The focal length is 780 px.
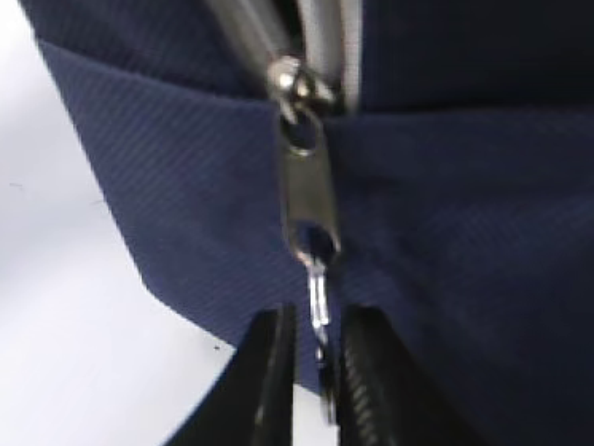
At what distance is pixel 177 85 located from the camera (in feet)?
0.347

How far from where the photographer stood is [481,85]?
8.8 centimetres

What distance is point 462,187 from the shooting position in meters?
0.100

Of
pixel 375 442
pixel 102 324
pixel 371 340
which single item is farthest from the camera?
pixel 102 324

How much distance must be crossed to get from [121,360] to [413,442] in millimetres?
139

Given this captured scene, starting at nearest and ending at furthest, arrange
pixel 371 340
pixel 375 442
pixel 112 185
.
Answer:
1. pixel 375 442
2. pixel 371 340
3. pixel 112 185

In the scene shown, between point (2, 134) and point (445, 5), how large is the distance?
0.803 feet

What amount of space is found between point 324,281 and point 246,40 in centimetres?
4.1

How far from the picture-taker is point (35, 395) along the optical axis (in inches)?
8.07

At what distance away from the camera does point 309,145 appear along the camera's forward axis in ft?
0.333

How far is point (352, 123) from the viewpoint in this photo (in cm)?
9.7

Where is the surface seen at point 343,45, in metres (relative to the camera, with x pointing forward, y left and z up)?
(0.089, -0.005, 0.020)

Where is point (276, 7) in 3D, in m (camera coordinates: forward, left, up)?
(0.089, 0.002, 0.025)

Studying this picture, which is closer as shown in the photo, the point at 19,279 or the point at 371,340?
the point at 371,340

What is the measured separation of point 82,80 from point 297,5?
44 mm

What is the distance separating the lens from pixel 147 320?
21.4 centimetres

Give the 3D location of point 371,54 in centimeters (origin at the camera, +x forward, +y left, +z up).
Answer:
(8.6, -0.8, 1.9)

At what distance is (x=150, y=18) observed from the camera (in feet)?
0.309

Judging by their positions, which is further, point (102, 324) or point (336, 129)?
point (102, 324)

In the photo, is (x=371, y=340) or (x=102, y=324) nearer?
(x=371, y=340)

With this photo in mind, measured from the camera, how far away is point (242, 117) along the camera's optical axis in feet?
0.339

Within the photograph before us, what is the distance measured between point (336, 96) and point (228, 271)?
0.195 feet

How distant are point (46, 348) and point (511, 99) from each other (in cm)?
16.3
